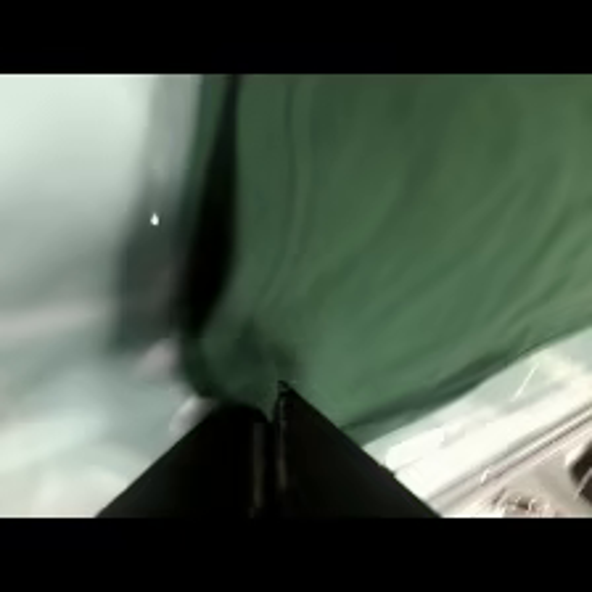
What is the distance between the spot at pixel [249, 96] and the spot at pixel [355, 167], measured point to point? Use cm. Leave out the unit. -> 4
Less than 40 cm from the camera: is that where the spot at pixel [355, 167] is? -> Yes.
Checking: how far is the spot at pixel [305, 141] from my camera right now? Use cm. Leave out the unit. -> 14
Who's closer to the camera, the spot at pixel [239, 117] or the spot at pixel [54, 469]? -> spot at pixel [239, 117]
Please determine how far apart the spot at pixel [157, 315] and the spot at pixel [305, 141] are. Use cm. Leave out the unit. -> 5
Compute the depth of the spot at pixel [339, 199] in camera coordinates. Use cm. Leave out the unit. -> 16
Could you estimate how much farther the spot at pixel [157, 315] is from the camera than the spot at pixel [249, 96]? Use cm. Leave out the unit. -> 2
